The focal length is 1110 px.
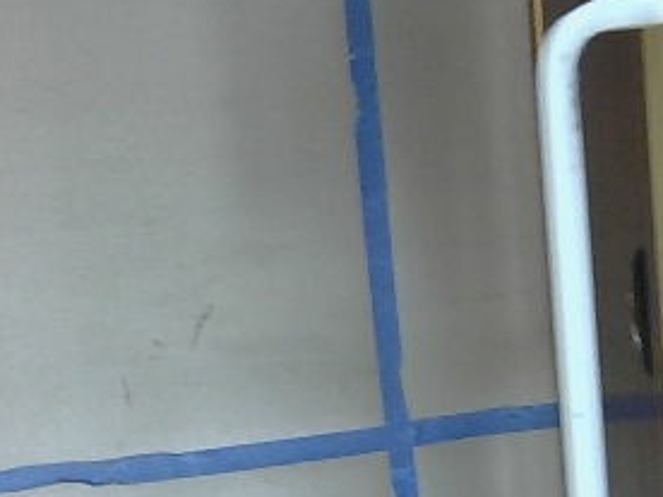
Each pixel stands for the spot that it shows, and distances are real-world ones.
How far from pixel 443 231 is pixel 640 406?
0.428 ft

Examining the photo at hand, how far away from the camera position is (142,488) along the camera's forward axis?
0.424 meters

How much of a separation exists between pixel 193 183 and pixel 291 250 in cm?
4.4

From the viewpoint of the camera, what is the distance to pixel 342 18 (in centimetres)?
41.3

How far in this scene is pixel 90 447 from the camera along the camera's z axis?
0.422 meters

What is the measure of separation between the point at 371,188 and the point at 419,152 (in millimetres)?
23

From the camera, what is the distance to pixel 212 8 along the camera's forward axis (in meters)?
0.410

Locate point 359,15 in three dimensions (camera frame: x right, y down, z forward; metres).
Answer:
(0.010, -0.086, 0.414)

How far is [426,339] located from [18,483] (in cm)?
16.1

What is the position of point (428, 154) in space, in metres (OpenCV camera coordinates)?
(0.037, -0.035, 0.420)

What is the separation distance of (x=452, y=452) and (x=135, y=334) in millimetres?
129

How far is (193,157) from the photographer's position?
0.414m

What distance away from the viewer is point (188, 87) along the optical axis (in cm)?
41.2

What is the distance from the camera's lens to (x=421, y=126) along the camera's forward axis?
0.418 m

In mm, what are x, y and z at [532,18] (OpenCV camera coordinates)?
(75, -86, 413)

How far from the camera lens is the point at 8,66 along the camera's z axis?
0.408 meters

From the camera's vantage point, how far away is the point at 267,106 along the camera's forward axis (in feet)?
1.360

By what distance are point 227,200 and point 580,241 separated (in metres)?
0.182
